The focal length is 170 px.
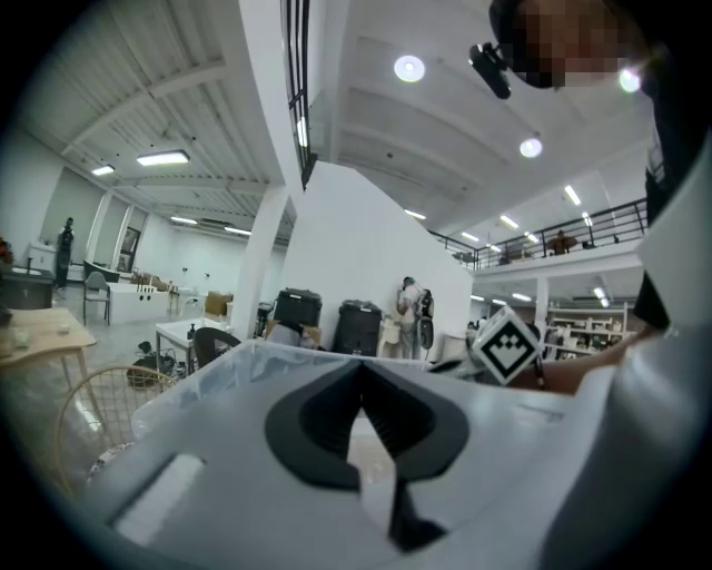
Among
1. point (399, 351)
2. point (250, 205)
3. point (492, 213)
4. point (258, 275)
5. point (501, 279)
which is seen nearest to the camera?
point (258, 275)

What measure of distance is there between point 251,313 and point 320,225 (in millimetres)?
1905

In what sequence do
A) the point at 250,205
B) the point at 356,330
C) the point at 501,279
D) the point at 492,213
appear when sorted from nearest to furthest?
the point at 356,330 < the point at 250,205 < the point at 501,279 < the point at 492,213

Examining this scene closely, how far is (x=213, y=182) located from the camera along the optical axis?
85.14 inches

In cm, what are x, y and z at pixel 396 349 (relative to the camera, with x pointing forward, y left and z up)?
(268.6, -65.5, -124.0)

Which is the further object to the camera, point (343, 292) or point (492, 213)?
point (492, 213)

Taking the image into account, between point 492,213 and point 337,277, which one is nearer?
point 337,277

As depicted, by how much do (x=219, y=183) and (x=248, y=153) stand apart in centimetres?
113.2

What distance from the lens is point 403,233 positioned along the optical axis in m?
3.31

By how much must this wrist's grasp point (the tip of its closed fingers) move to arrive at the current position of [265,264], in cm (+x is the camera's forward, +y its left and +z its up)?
(183.4, 117.5, 20.6)

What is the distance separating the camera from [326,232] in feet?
9.73

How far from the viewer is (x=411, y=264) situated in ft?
10.77

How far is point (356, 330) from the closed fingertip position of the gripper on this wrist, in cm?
214.2

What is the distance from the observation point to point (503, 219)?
6066 mm

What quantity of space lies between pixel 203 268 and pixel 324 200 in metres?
4.91

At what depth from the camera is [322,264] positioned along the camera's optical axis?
2.89 m

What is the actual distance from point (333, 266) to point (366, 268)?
2.004ft

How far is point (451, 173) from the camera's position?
5.21 m

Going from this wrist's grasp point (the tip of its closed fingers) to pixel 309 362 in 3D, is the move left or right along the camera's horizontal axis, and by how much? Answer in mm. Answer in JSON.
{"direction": "left", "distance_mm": 159}

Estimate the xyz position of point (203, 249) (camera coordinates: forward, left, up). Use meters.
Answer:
(4.492, 5.321, 0.912)

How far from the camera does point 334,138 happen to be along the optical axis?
4.02m

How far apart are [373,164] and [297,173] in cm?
469.3

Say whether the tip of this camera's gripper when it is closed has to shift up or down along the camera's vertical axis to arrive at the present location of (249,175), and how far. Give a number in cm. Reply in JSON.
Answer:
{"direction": "up", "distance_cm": 165.1}

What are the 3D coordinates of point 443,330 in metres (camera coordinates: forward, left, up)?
(3.307, -1.843, -1.163)

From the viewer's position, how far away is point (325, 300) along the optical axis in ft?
9.33

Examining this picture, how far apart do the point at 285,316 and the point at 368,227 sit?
7.140 ft

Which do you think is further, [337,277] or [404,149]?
[404,149]
